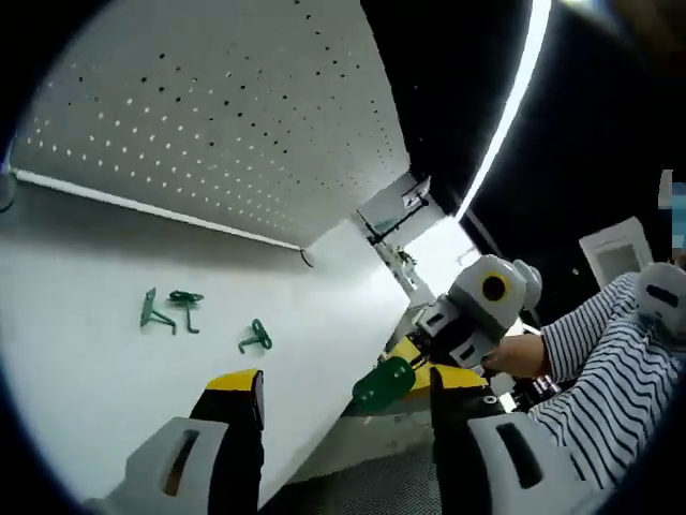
Q1. Roughly how far is point x=184, y=282 from point x=463, y=238 in the actual scene? No need to be exact. Tell me briefly.
A1. 545 cm or so.

Q2. Roughly how far is point x=267, y=206 from point x=330, y=165 in the actual scene? No need to be exact. Tell me briefly.
A2. 14 cm or so.

Q3. Roughly how far is point x=245, y=361 from the pegboard at x=213, y=107 in the actual scene? No need to be exact. Tell me briefly.
A3. 30 cm or so.

Q4. Roughly how far is point x=209, y=177 from point x=309, y=298 in the actual scene? No need to be exact. Tell me briefly.
A4. 32 cm or so.

Q5. Can you tell if point x=245, y=361 is more than 11 cm away from the camera? Return a boolean.
A5. True

Q6. Checking: how far is the pegboard at x=213, y=107 from my camera right now? No need to be exact. Tell me briefly.
A6. I'd say 17 cm.

Q7. Range to point x=184, y=282? No need to be exact. Tell me briefly.
A7. The camera is 23 cm from point x=184, y=282.

